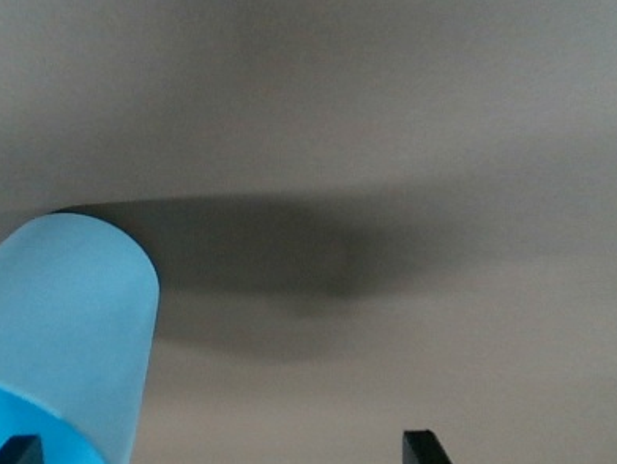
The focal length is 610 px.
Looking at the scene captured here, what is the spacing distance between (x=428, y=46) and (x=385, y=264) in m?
0.076

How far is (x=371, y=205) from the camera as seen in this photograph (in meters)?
0.200

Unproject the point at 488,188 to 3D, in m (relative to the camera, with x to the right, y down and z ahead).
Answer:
(0.056, -0.014, 0.194)

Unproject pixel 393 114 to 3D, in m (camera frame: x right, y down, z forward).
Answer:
(0.025, -0.035, 0.181)

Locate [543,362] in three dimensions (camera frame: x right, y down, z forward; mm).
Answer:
(88, 49, 236)

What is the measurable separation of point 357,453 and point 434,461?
0.486 feet

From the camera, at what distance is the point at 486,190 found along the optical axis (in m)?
0.195

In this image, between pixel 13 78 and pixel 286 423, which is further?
pixel 286 423

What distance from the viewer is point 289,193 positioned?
198 millimetres

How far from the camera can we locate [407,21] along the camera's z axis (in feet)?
0.543

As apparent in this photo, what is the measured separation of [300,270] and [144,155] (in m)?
0.067

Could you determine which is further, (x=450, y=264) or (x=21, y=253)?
(x=450, y=264)

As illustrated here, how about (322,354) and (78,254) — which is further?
(322,354)

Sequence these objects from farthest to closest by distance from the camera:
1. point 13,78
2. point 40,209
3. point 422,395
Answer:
point 422,395 → point 40,209 → point 13,78

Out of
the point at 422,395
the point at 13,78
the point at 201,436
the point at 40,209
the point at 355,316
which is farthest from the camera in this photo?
the point at 201,436

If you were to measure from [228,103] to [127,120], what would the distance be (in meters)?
0.033

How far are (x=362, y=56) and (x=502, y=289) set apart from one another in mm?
98

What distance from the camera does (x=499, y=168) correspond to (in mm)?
190

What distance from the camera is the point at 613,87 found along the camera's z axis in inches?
6.84

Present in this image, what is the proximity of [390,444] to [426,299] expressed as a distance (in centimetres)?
8.3

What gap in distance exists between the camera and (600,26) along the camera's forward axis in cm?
16.4

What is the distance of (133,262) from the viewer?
0.672ft

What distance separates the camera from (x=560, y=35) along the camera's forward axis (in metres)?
0.166
